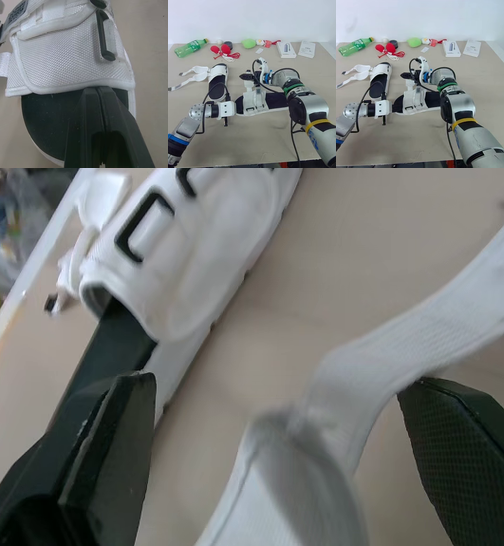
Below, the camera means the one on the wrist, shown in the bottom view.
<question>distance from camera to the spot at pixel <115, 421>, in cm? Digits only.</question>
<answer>6.8</answer>
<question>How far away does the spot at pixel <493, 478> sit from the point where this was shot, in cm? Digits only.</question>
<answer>6.5</answer>
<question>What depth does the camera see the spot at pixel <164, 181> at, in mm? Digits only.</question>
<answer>184</answer>
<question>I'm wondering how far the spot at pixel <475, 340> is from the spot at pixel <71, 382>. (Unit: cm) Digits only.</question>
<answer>22.9</answer>
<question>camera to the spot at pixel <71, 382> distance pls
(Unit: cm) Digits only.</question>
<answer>24.2</answer>
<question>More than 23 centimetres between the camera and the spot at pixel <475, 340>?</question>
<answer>No.</answer>
